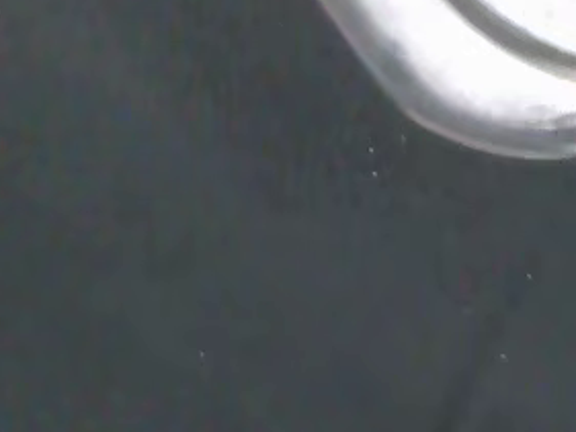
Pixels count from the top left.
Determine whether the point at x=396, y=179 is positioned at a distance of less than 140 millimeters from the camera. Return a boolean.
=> false
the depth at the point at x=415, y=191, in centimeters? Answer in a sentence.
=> The camera sees the point at x=415, y=191 at a depth of 36 centimeters.
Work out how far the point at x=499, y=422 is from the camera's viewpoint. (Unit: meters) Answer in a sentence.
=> The point at x=499, y=422 sits 0.37 meters from the camera.
